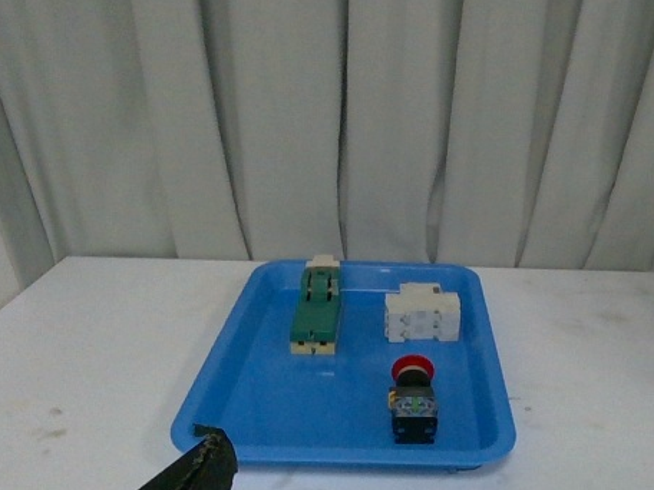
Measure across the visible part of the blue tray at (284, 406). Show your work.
Actual size ≈ 25.5 cm
Edge pixels: (207, 360), (500, 368)
Size in the image = sqrt((500 - 207)^2 + (368 - 360)^2) = 293 px
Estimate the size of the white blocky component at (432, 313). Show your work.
Actual size ≈ 7.3 cm
Edge pixels: (386, 313), (459, 313)
Size in the image = 459 - 386 = 73 px
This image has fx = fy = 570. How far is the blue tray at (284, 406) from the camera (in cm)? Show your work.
Depth = focal length * actual size / size in the image = 570 * 25.5 / 293 = 49.6 cm
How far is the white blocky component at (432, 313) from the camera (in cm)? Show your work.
Depth = focal length * actual size / size in the image = 570 * 7.3 / 73 = 57.0 cm
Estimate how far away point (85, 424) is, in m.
0.475
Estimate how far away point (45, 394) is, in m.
0.507
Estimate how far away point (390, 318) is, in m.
0.565
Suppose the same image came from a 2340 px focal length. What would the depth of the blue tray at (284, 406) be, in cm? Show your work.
Depth = focal length * actual size / size in the image = 2340 * 25.5 / 293 = 203.7 cm
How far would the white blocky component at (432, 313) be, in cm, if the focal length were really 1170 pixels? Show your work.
Depth = focal length * actual size / size in the image = 1170 * 7.3 / 73 = 117.0 cm
